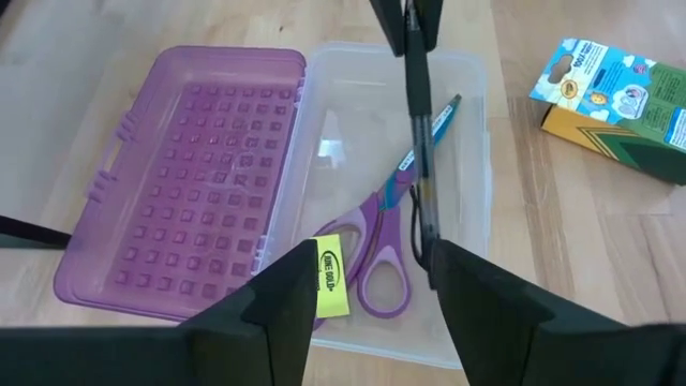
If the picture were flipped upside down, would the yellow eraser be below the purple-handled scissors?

no

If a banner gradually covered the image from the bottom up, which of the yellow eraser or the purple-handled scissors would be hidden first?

the yellow eraser

